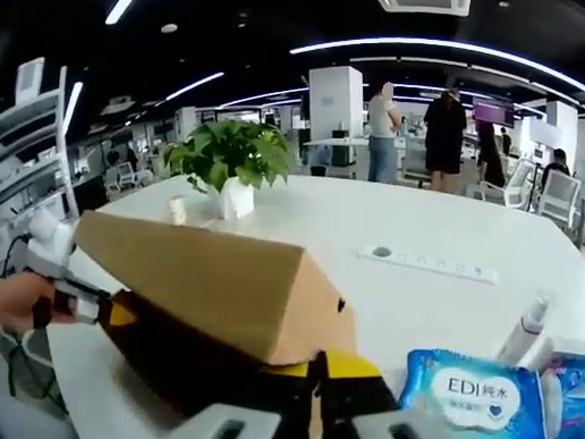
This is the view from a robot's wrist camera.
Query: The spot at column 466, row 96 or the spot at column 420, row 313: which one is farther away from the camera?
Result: the spot at column 466, row 96
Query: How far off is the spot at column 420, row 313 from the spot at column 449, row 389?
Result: 16 cm
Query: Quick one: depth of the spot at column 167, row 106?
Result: 556 cm
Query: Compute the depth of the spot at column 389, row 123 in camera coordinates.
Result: 234 cm
